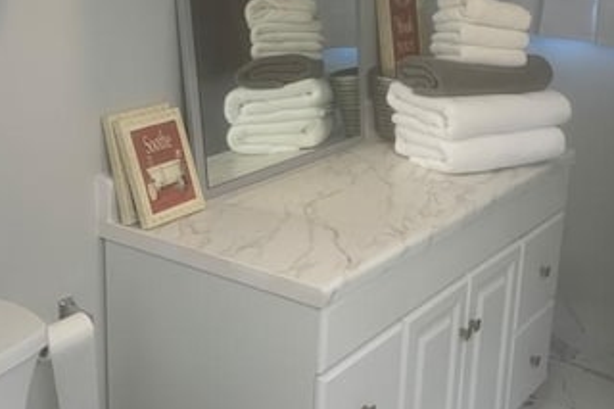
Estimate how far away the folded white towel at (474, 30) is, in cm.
227.2
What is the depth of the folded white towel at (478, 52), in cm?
227.5
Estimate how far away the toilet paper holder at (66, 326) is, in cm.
177.2
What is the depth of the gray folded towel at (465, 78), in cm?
218.6
